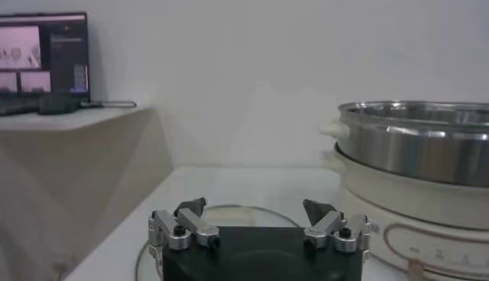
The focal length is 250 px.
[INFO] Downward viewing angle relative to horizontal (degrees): 17
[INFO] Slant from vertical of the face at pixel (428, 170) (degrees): 2
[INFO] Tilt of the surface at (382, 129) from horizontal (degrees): 84
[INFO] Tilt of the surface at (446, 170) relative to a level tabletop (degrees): 88
